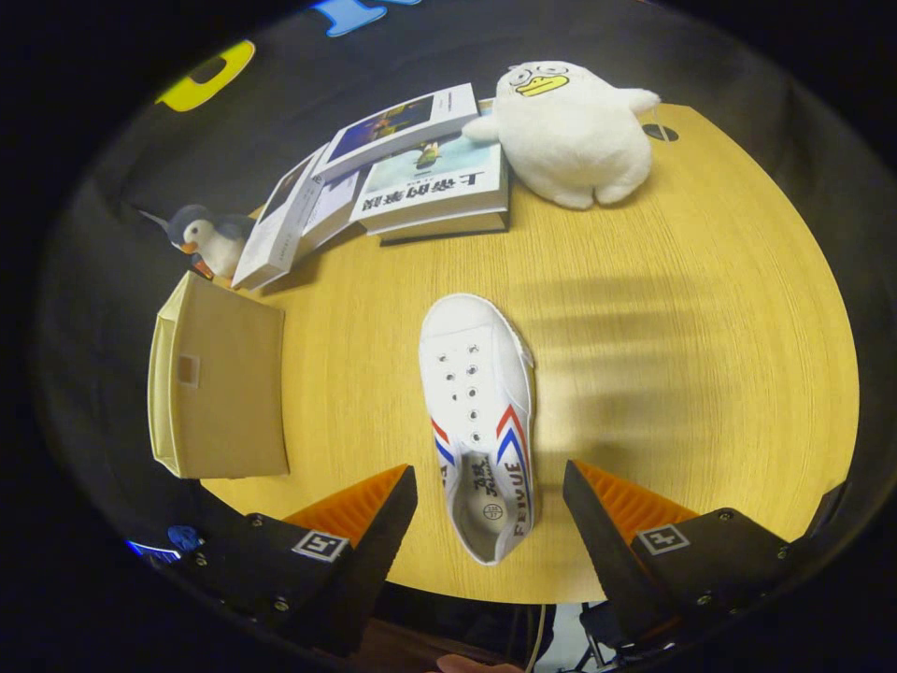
the white shoe seen at (477, 411) width (real):
0.08 m.
the white plush duck seen at (572, 131) depth:
0.19 m.
the table seen at (685, 355) depth value:
0.23 m.
the white shoe seen at (477, 411) distance from lens:
0.22 m.
